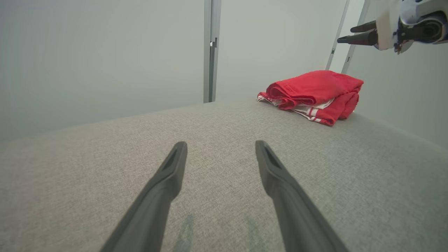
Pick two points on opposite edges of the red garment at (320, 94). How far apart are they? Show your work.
Actual span: about 18.0 cm
Edge pixels: (275, 82), (356, 105)
Apparent span = sqrt((356 - 275)^2 + (105 - 82)^2) = 84 px
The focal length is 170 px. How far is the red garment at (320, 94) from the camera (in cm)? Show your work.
Depth = focal length * actual span / apparent span = 170 * 18.0 / 84 = 36.4 cm
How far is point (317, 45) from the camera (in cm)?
109.9
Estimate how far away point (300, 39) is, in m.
0.978
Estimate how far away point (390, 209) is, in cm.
16.1
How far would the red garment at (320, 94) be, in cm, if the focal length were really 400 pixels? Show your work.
Depth = focal length * actual span / apparent span = 400 * 18.0 / 84 = 85.7 cm
